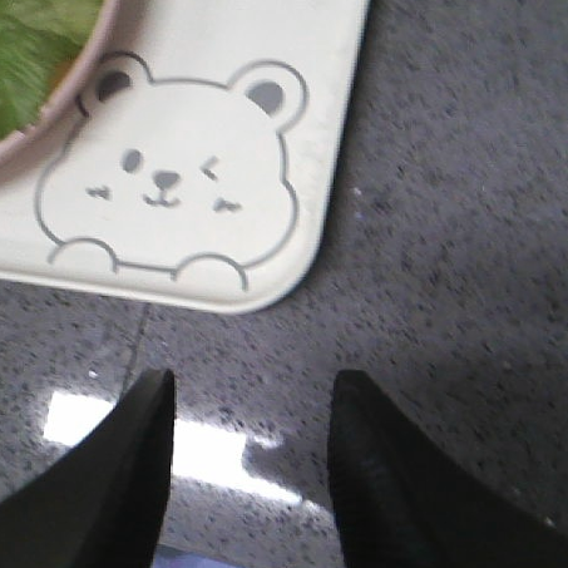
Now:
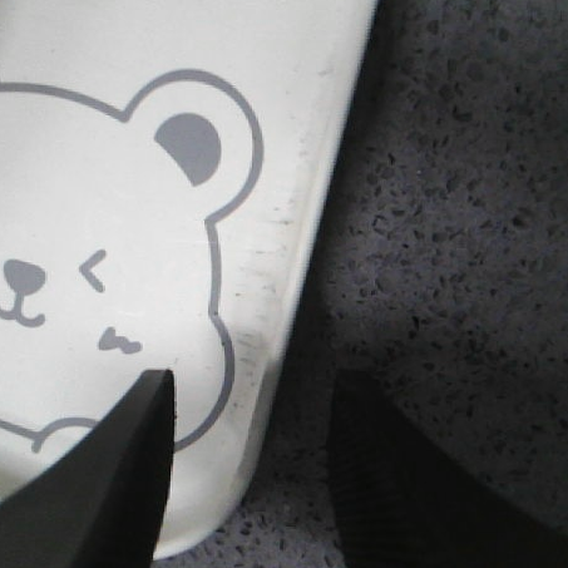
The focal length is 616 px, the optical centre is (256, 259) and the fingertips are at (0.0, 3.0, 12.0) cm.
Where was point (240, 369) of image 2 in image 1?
[302, 206]
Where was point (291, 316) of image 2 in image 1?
[331, 173]
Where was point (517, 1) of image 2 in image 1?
[435, 15]
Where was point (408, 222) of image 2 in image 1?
[390, 120]
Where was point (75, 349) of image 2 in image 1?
[200, 214]
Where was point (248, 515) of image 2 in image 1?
[313, 296]
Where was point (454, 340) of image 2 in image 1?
[422, 174]
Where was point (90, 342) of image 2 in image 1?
[210, 209]
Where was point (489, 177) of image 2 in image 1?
[431, 93]
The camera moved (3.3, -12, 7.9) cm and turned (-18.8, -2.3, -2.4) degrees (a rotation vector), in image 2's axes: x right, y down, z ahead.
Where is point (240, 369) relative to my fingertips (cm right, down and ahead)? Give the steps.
In image 1: (302, 206)
Lens distortion: small
Corrected for the turn = (302, 206) rotated by (18.8, 2.3, 2.4) degrees = (339, -9)
Disparity in y = -9 − 369 = -378 px
Pixels from centre = -9 − 259 = -268 px
Depth = (focal length × move down − pixels from centre × move ahead) / disparity = (616 × (-12) − (-268) × 7.9) / (-378) = (-7392 − (-2117.2)) / (-378) = -5274.8 / (-378) = 14.0 cm
Right of the camera = (x − centre x) × depth / focal length = (240 − 256) × 14.0 / 616 = -0.4 cm
Down from the camera = (y − centre y) × depth / focal length = (369 − 259) × 14.0 / 616 = 2.5 cm
Offset = (right, down, depth) − fingertips = (-0.4, 2.5, 14.0) − (0.0, 3.0, 12.0) = (-0.4, -0.5, 2.0) cm
Would closing now pinch that exact spot? no
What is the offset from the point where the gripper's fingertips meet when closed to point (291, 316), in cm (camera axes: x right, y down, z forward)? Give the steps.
In image 1: (331, 173)
Lens distortion: small
Corrected for the turn = (331, 173) rotated by (18.8, 2.3, 2.4) degrees = (375, -48)
Disparity in y = -48 − 316 = -364 px
Pixels from centre = -48 − 259 = -307 px
Depth = (focal length × move down − pixels from centre × move ahead) / disparity = (616 × (-12) − (-307) × 7.9) / (-364) = (-7392 − (-2425.3)) / (-364) = -4966.7 / (-364) = 13.6 cm
Right of the camera = (x − centre x) × depth / focal length = (291 − 256) × 13.6 / 616 = 0.8 cm
Down from the camera = (y − centre y) × depth / focal length = (316 − 259) × 13.6 / 616 = 1.3 cm
Offset = (right, down, depth) − fingertips = (0.8, 1.3, 13.6) − (0.0, 3.0, 12.0) = (0.8, -1.7, 1.6) cm
Would closing now pinch that exact spot? no
